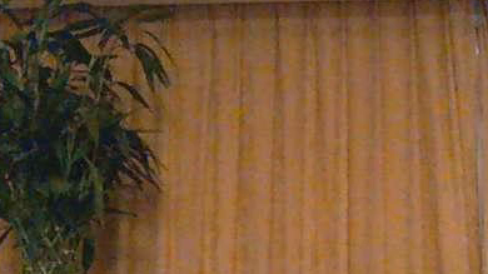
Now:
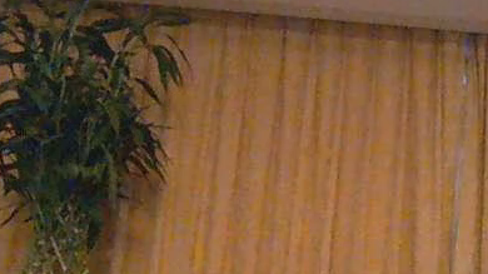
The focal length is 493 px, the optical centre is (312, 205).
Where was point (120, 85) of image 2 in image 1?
[101, 91]
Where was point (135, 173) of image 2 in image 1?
[129, 185]
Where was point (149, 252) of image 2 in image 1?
[154, 268]
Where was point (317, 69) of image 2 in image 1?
[315, 55]
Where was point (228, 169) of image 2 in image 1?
[230, 172]
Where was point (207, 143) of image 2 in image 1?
[204, 146]
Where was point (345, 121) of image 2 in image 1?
[351, 108]
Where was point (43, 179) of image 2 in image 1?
[24, 199]
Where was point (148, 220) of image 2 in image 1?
[150, 235]
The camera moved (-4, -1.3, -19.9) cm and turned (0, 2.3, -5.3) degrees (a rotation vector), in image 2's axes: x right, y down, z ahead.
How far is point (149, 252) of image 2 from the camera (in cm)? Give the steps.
Match in image 1: (154, 268)
Lens distortion: small
With the camera's turn undone = (154, 268) rotated by (0, -2.3, 5.3) degrees = (127, 253)
Parallax in x = 127 - 149 = -22 px
Pixels from centre = 127 - 312 = -185 px
Depth = (focal length * move right - pixels from centre * move ahead) / parallax = (493 * (-4) - (-185) * (-19.9)) / (-22) = (-1972 - 3681.5) / (-22) = -5653.5 / (-22) = 257.0 cm
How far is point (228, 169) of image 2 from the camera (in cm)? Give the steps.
Match in image 1: (230, 172)
Lens distortion: small
With the camera's turn undone = (230, 172) rotated by (0, -2.3, 5.3) degrees = (213, 163)
Parallax in x = 213 - 228 = -15 px
Pixels from centre = 213 - 312 = -99 px
Depth = (focal length * move right - pixels from centre * move ahead) / parallax = (493 * (-4) - (-99) * (-19.9)) / (-15) = (-1972 - 1970.1) / (-15) = -3942.1 / (-15) = 262.8 cm
